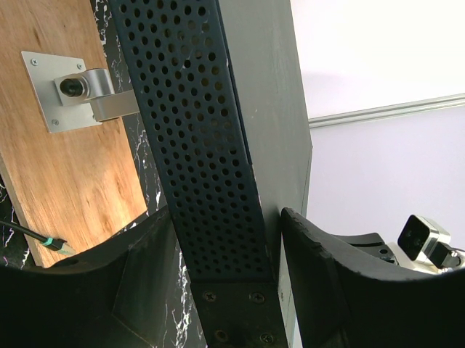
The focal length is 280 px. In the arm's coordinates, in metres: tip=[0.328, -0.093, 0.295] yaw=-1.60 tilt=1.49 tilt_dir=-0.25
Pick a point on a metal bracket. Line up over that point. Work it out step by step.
Metal bracket: at (94, 104)
Spot straight below the gripper: (229, 213)
Error right in the picture ≈ 0.080 m, after correcting for the viewing angle (in raw pixels, the point is left of the landing spot)
Error up in the picture ≈ 0.202 m
Picture right, in the arm's axes = (cos(yaw), sin(yaw)) = (cos(-1.60), sin(-1.60)) = (-0.029, -1.000)
Picture up, in the arm's axes = (-sin(yaw), cos(yaw)) = (1.000, -0.029)
Move = error right × picture right + error up × picture up = 0.080 × (-0.029, -1.000) + 0.202 × (1.000, -0.029) = (0.200, -0.086) m
New position = tip + move = (0.328, -0.093) + (0.200, -0.086) = (0.528, -0.179) m
Length of the move = √(0.200² + (-0.086)²) = 0.218 m
Lined up before moving (within 0.02 m)? 0.218 ≥ 0.02, so no
